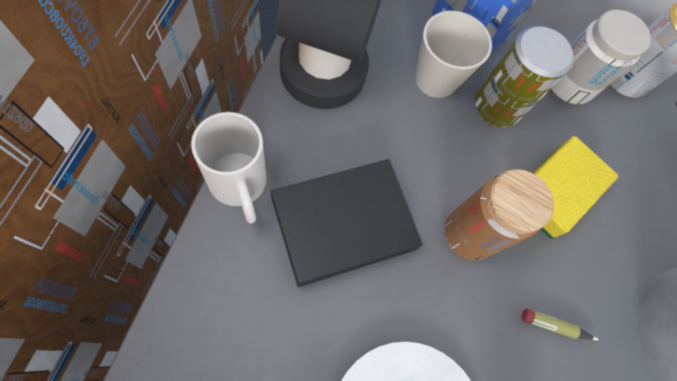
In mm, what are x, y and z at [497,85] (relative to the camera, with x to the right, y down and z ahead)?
(188, -123, 527)

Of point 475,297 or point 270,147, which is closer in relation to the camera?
point 475,297

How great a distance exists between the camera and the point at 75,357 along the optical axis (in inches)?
25.18

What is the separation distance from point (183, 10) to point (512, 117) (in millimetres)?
445

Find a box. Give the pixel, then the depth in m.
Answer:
[344, 221], 0.486 m

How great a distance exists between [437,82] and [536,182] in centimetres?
19.5

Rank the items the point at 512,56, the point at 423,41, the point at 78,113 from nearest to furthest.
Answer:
the point at 78,113
the point at 512,56
the point at 423,41

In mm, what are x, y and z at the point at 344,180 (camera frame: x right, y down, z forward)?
(6, -11, 503)

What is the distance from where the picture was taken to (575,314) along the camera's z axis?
51.0 centimetres

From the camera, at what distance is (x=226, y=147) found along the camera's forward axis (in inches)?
19.90

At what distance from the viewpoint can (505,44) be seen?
633 mm

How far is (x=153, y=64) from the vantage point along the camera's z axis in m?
0.560

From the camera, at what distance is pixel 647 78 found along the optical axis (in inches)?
22.86

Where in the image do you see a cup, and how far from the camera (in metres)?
(452, 48), 0.580 metres

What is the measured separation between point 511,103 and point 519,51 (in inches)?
2.68

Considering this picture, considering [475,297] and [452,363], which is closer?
[452,363]

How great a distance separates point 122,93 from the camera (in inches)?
20.31

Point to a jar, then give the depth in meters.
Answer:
(603,55), 0.524 meters

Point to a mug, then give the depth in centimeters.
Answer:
(231, 153), 52.4 centimeters

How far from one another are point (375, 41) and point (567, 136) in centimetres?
28.6

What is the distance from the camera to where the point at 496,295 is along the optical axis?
507 millimetres
